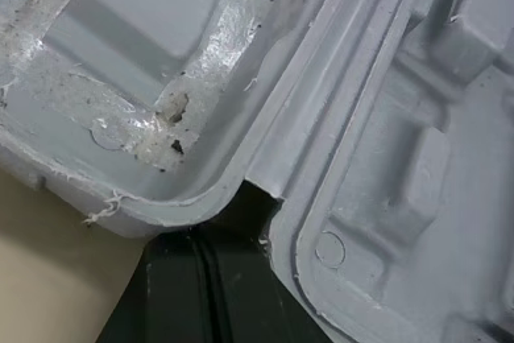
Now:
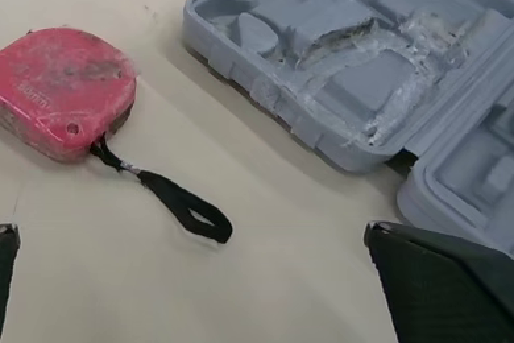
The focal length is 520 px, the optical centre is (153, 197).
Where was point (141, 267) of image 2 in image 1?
out of view
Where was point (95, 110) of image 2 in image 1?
out of view
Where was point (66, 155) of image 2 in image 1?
out of view
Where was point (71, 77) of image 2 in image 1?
out of view
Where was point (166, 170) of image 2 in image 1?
out of view
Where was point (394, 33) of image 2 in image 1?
out of view
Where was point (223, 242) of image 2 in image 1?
out of view
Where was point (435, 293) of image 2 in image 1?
on the gripper
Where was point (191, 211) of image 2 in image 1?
out of view
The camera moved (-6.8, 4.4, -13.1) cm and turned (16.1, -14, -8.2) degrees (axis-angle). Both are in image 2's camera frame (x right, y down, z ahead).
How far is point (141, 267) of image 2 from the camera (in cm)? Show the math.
Same point in image 1: out of view, so can't triangulate
Estimated depth ~ 18.1 cm
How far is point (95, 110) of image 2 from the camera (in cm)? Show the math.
Same point in image 1: out of view, so can't triangulate
Estimated depth ~ 19.8 cm
